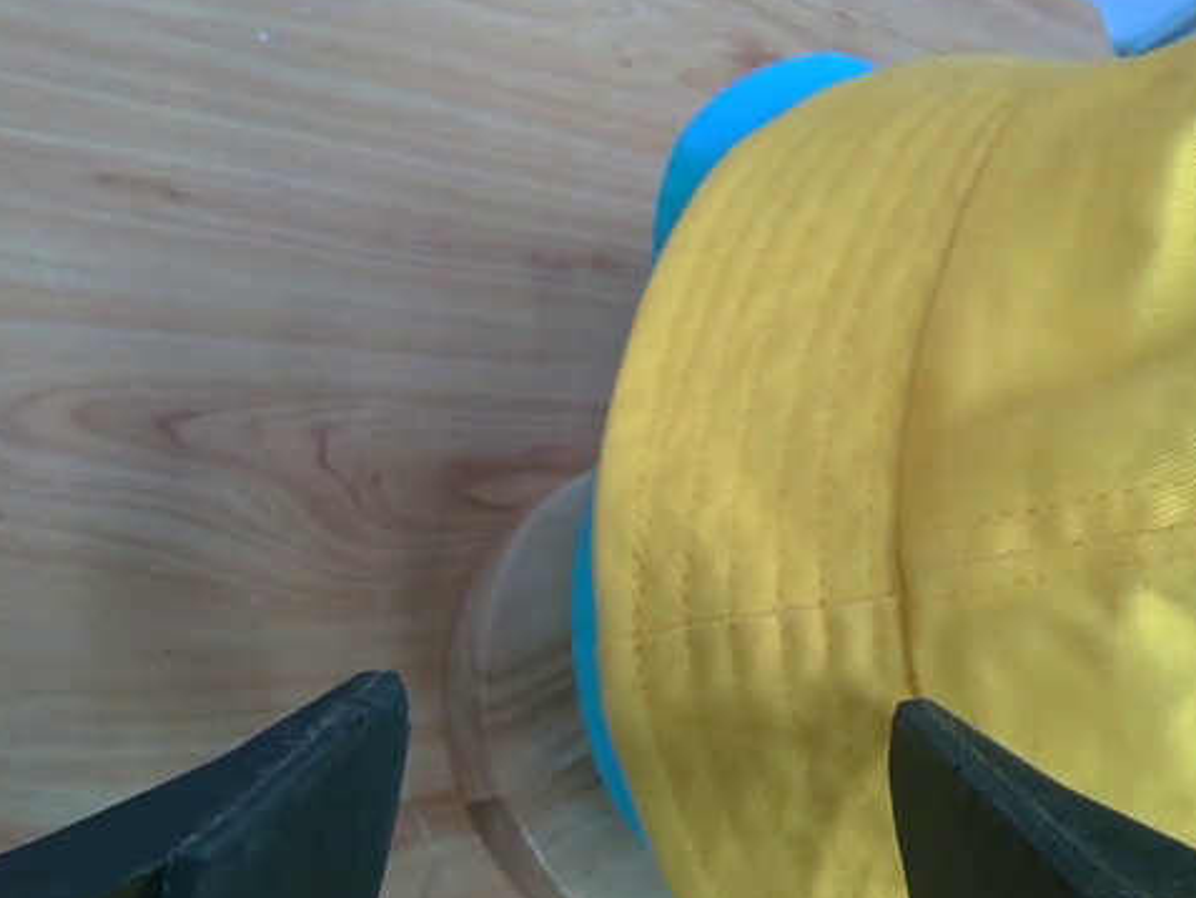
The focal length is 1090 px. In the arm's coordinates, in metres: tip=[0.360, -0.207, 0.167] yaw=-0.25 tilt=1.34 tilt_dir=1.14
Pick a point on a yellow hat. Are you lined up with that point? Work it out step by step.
Yellow hat: at (1152, 442)
Going straight down, the gripper lands at: (279, 851)
Offset right in the image ≈ 0.042 m
Offset up in the image ≈ 0.031 m
Image right, in the arm's axes = (cos(yaw), sin(yaw)) = (cos(-0.25), sin(-0.25)) = (0.969, -0.247)
Image up, in the arm's axes = (-sin(yaw), cos(yaw)) = (0.247, 0.969)
Move = offset right × image right + offset up × image up = 0.042 × (0.969, -0.247) + 0.031 × (0.247, 0.969) = (0.048, 0.020) m
Goal = tip + move = (0.360, -0.207) + (0.048, 0.020) = (0.408, -0.187) m
Distance to move = √(0.048² + 0.020²) = 0.052 m
Lined up (within 0.02 m)? 0.052 ≥ 0.02, so no
